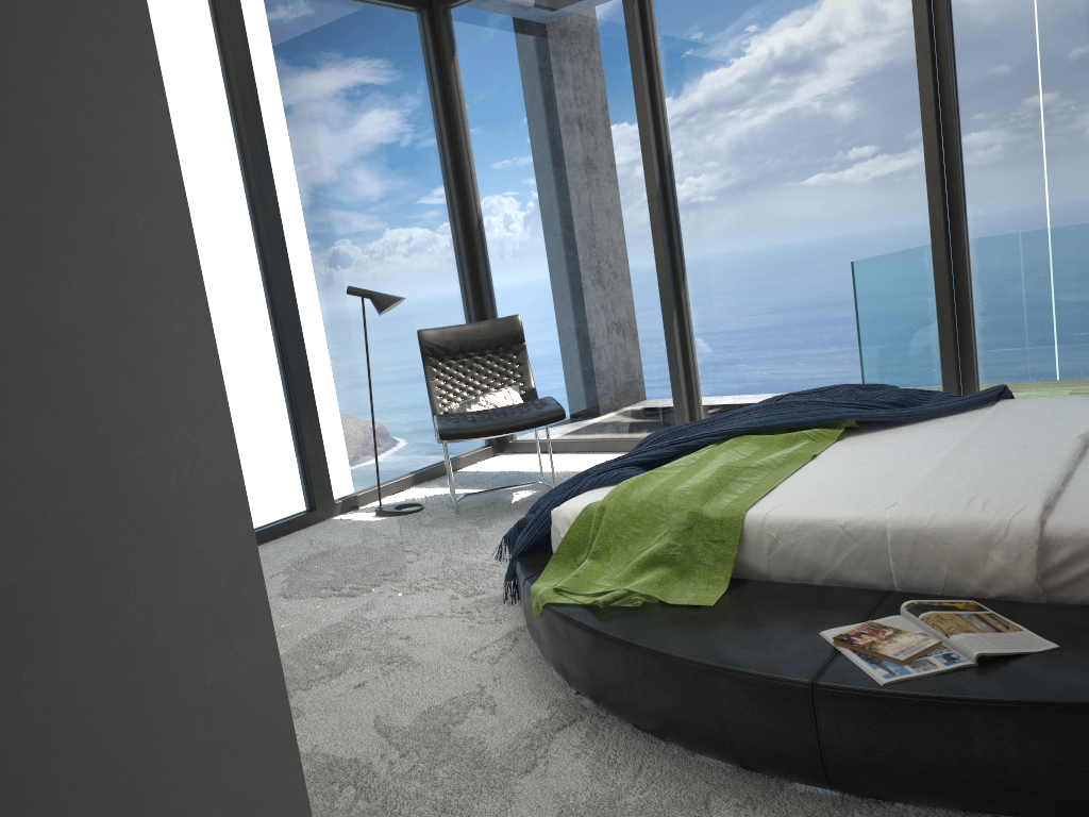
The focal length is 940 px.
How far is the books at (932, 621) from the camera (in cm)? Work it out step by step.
Edges: (820, 633), (1058, 645)
True size ≈ 52.3 cm
Size in pixels = √((1058 − 820)² + (645 − 633)²) = 238 px
Distance from the camera = focal length × true size / size in pixels = 940 × 52.3 / 238 = 206.6 cm
